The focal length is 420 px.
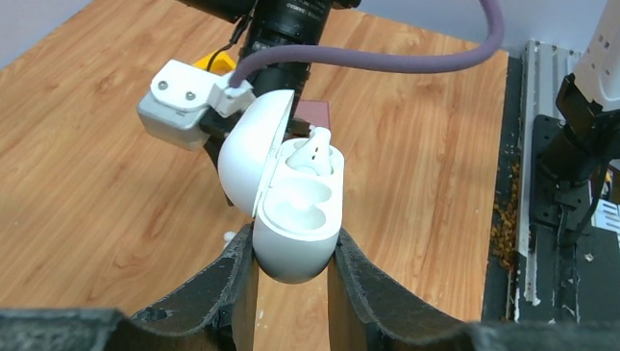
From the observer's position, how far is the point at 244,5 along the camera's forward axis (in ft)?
0.961

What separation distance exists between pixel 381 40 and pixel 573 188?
376 mm

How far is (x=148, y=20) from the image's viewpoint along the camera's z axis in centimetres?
69.2

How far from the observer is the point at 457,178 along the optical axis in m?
0.545

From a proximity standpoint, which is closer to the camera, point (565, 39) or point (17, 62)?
point (17, 62)

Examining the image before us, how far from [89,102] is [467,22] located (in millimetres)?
655

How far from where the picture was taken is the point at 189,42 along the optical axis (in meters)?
0.666

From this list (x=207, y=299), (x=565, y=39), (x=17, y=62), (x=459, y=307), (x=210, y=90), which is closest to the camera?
(x=207, y=299)

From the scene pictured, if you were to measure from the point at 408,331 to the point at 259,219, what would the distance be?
5.3 cm

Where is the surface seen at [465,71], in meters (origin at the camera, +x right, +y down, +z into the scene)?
(0.253, -0.169, 0.686)

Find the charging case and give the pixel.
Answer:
(299,219)

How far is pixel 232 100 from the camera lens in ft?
0.812

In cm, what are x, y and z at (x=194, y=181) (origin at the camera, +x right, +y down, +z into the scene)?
(-14.1, 0.7, 50.2)

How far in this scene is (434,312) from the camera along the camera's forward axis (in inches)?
3.13

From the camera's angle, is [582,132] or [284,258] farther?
[582,132]

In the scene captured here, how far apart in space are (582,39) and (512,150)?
0.310 metres

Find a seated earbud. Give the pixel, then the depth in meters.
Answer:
(311, 153), 0.131 meters

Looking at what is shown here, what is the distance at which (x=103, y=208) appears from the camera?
0.466 meters

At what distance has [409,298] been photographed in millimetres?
87
